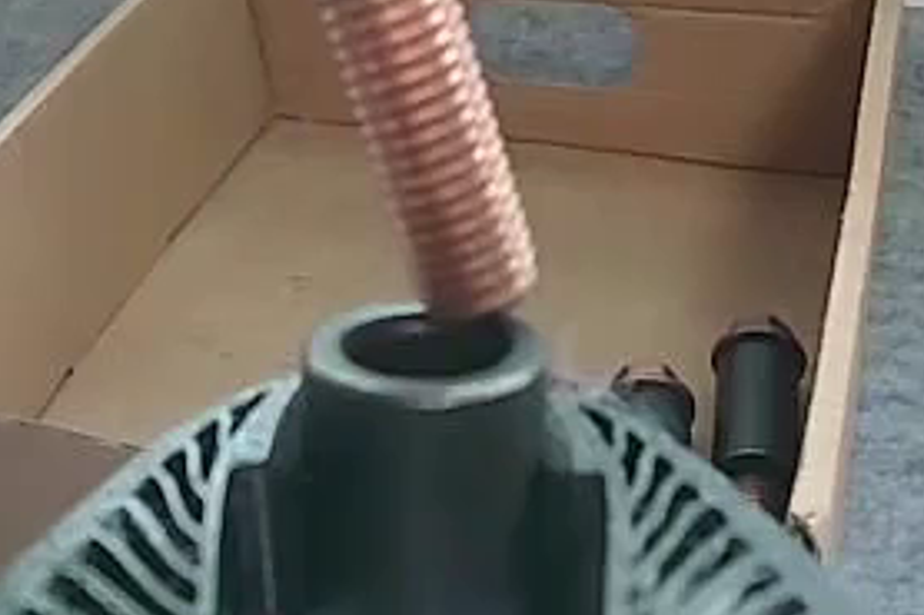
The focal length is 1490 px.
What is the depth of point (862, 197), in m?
0.282
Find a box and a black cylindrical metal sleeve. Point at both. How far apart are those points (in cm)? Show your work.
Box: pixel (137, 247), depth ≈ 35.9 cm
Black cylindrical metal sleeve: pixel (420, 407), depth ≈ 10.7 cm
Difference in the image plane ≈ 9.8 cm
Depth difference = 35.9 − 10.7 = 25.2 cm
Distance = √(difference in the image plane² + depth difference²) = √(9.8² + 25.2²) = 27.0 cm
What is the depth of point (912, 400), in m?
0.330
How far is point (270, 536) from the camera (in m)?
0.112
